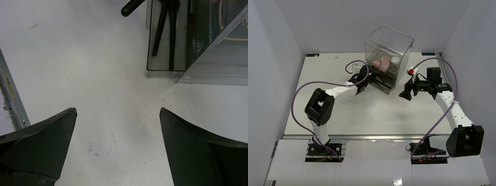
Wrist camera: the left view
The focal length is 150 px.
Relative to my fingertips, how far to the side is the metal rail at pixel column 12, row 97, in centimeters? Approximately 27.0 centimeters left.
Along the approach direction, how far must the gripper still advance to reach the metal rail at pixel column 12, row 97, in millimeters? About 146 millimeters, forward only.
